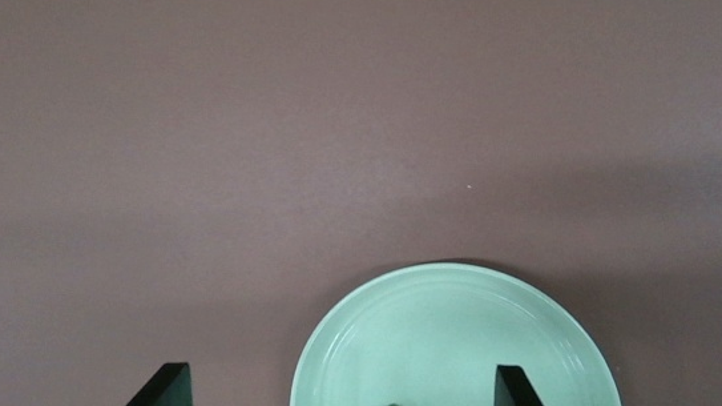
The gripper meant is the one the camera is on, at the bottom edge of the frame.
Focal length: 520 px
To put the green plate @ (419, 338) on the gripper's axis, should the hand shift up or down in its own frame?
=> It's down.
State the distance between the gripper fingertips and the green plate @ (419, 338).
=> The fingertips are 17.7 centimeters from the green plate.
